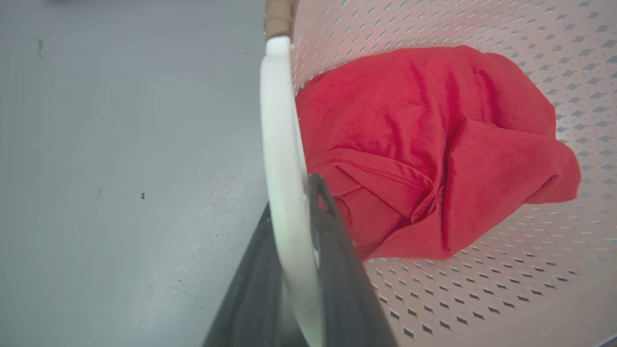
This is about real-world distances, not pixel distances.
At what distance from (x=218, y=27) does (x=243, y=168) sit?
27.7 centimetres

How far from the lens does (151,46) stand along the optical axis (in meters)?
0.429

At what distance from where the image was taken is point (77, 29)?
0.411 m

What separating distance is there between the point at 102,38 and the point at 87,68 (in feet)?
0.204

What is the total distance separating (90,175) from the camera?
0.404 meters

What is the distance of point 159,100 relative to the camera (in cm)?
42.6

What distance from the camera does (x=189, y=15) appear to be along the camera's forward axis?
1.445ft

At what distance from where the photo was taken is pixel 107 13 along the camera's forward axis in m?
0.419

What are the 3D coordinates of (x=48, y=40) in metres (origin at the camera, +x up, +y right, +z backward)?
(0.233, -0.478, -0.403)

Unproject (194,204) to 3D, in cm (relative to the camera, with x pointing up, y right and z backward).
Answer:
(-6.8, -20.4, -42.3)

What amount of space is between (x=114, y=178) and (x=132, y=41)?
0.829ft

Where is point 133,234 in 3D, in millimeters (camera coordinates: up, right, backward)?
(-120, -306, -407)

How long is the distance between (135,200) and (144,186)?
0.028 meters

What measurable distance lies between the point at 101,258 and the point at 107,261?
0.012 m

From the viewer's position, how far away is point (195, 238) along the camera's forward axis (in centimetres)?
41.8

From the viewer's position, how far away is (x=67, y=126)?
40.3cm

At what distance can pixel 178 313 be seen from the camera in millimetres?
399

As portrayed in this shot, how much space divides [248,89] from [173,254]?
12.91 inches
